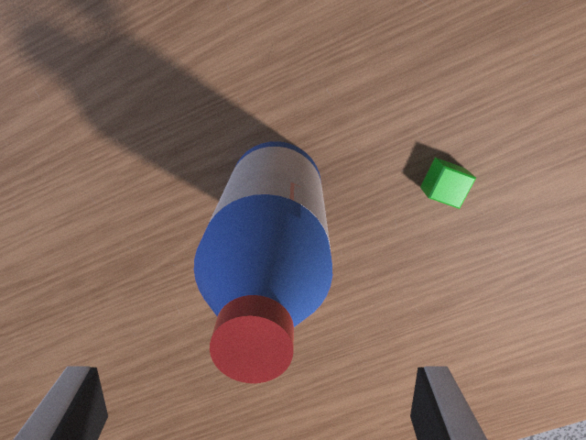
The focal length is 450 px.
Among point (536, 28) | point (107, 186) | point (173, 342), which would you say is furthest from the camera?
point (173, 342)

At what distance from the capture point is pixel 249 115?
307mm

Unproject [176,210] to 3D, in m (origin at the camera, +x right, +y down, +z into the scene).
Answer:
(-0.088, -0.007, 0.336)

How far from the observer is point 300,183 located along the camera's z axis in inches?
9.60

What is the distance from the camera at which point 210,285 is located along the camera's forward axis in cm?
19.0

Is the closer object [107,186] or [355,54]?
[355,54]

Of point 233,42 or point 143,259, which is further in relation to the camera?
point 143,259

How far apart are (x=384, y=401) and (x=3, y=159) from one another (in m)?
0.368

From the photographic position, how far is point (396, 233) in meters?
0.340

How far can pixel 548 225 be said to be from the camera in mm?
336

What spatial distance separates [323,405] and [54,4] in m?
0.376

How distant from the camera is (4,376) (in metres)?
0.402

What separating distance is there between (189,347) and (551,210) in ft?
1.016

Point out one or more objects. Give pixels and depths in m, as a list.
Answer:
- bottle (265,260): 0.181 m
- block (447,182): 0.299 m

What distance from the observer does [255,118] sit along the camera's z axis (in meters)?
0.308

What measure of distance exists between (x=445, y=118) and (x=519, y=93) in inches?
1.97

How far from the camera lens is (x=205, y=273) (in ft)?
0.640

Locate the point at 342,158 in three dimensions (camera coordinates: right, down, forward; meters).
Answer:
(0.035, -0.044, 0.318)
